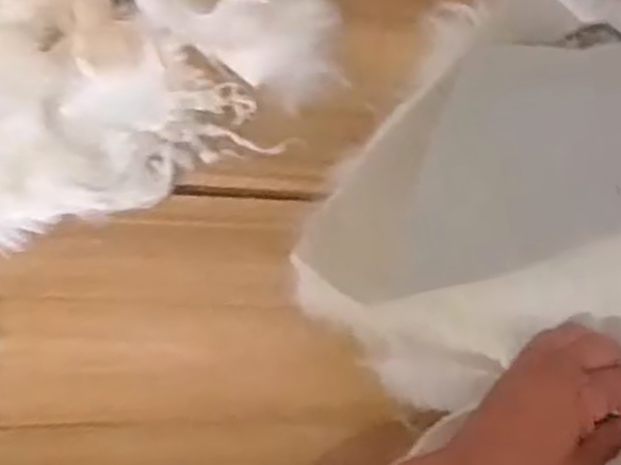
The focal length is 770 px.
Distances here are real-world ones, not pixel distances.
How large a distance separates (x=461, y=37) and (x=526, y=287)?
0.556 feet

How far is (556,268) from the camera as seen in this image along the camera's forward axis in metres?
0.452

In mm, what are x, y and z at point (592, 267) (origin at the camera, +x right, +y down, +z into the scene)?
(171, 21, 447)

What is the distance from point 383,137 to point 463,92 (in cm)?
5.9

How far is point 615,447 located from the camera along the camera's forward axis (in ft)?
1.332

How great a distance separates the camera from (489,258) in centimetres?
45.8

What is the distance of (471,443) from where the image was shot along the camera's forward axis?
405mm

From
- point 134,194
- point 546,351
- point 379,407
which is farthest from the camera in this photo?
point 134,194

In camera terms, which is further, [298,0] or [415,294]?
[298,0]

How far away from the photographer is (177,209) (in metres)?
0.529

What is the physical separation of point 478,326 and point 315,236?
11.4 cm

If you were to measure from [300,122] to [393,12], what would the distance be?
10.0 cm

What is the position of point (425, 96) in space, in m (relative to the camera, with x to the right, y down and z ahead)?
(0.075, -0.087, 0.496)

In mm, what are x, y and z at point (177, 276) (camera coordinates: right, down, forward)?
(-81, 29, 518)

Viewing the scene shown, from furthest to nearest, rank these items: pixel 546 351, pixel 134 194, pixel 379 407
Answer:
pixel 134 194
pixel 379 407
pixel 546 351

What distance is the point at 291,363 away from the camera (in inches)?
19.25

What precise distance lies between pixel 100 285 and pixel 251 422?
13.3cm

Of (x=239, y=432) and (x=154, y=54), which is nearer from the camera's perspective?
(x=239, y=432)

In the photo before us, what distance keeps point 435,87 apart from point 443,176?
60mm

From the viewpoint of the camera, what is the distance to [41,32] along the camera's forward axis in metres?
0.568

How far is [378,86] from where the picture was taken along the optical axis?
0.527 meters

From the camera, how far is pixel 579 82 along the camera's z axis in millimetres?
471
